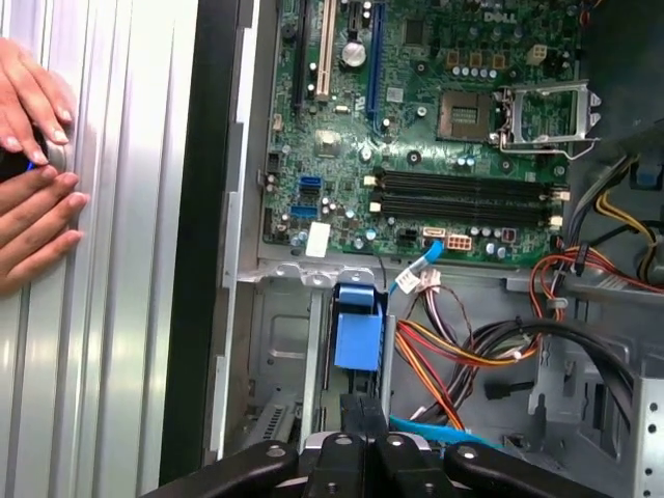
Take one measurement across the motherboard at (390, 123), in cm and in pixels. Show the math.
Actual size: about 24.4 cm
Opposite edges: (271, 117), (585, 135)
Size in pixels = sqrt((585 - 271)^2 + (135 - 117)^2) = 315 px
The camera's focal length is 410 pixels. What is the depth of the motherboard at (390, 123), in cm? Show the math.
Distance = focal length * actual size / size in pixels = 410 * 24.4 / 315 = 31.8 cm
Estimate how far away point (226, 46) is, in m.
0.183
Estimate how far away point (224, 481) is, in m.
0.089
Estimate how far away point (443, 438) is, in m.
0.235
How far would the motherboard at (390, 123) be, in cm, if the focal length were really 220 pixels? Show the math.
Distance = focal length * actual size / size in pixels = 220 * 24.4 / 315 = 17.0 cm
